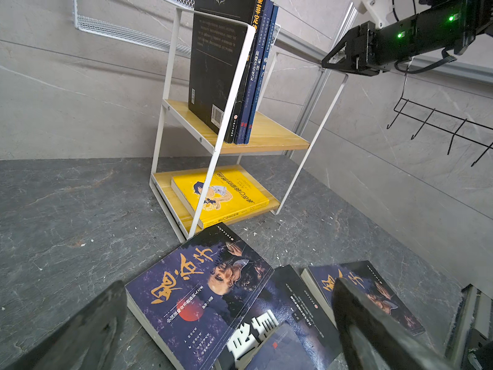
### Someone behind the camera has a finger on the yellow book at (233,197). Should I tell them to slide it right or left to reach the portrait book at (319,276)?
Right.

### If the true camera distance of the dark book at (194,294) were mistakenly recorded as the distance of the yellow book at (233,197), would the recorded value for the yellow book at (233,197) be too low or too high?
Too low.

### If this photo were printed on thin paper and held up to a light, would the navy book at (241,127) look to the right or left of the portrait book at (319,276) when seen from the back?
Right.

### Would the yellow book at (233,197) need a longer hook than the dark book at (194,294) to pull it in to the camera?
Yes.

